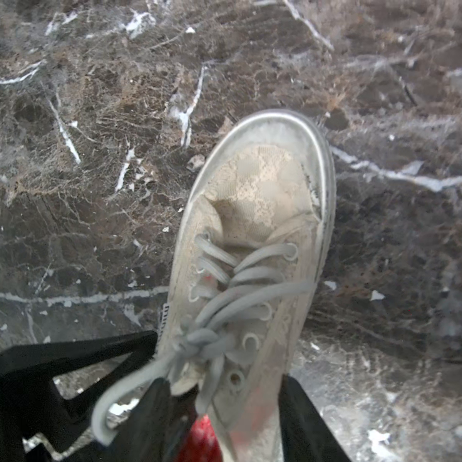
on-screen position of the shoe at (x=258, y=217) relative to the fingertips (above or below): above
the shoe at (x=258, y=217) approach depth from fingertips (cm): 7.6
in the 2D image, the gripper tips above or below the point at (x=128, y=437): above
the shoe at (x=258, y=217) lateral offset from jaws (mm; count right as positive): +20
